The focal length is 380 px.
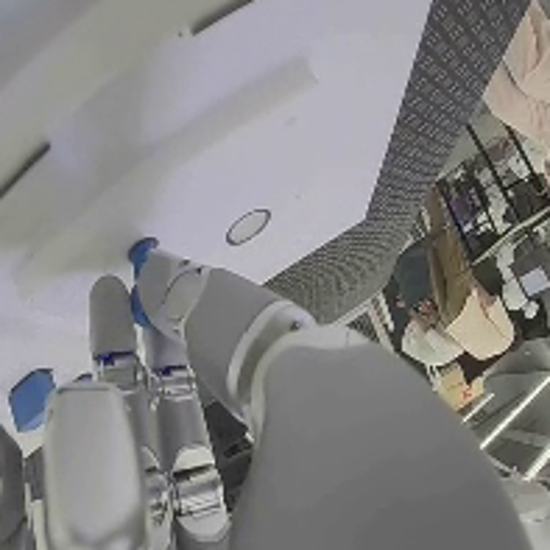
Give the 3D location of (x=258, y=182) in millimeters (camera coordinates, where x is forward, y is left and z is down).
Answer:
(151, 6, -30)

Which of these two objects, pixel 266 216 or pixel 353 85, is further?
pixel 266 216

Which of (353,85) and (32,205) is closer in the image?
(32,205)

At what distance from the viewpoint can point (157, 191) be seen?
0.376 ft

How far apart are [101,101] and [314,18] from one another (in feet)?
0.194

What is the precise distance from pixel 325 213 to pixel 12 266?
16.5 centimetres

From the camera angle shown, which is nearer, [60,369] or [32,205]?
[32,205]

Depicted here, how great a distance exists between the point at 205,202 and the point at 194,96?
4.5cm

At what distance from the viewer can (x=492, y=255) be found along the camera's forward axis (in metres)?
2.303

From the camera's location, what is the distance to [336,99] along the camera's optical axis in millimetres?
137

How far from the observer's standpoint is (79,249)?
111mm

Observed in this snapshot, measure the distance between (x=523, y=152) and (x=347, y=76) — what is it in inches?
100.55

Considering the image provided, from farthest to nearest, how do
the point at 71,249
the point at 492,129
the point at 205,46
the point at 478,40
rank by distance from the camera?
the point at 492,129 > the point at 478,40 > the point at 71,249 > the point at 205,46

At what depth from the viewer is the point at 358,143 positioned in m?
0.176

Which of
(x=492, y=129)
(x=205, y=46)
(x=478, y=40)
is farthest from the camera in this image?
(x=492, y=129)

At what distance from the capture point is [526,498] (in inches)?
13.22

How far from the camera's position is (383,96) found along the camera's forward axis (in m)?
0.153

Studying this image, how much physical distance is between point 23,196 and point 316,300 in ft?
1.197

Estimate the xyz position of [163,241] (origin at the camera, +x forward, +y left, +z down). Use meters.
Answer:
(0.138, 0.041, -0.011)

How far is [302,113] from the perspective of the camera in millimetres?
133

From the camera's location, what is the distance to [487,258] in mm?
2325

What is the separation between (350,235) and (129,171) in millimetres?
220

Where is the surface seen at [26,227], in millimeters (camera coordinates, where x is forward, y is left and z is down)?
(91, 67, -14)
